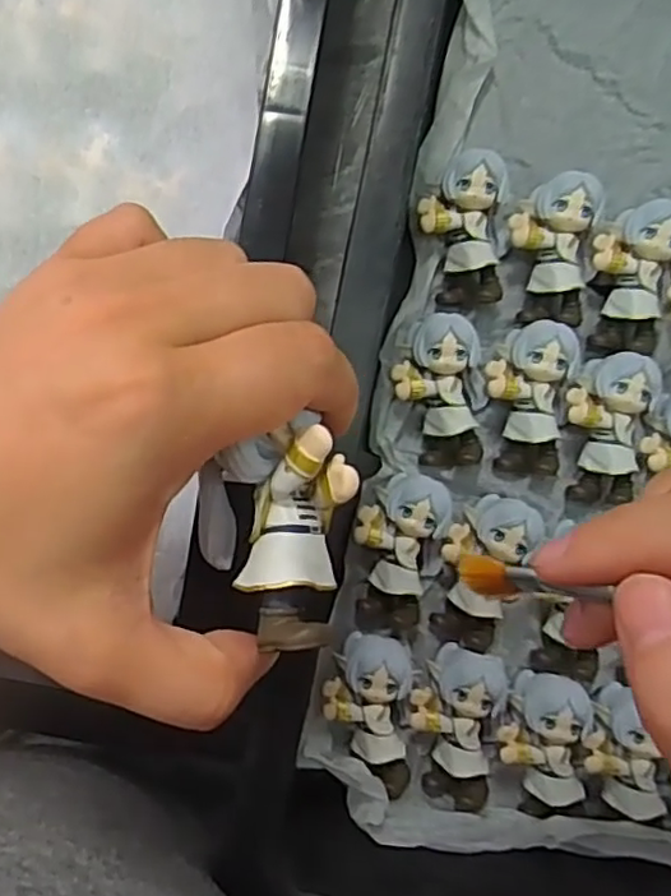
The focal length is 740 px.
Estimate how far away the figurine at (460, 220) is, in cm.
31.5
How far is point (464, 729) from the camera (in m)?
0.294
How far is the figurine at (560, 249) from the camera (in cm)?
31.5
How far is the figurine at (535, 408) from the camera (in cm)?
31.1
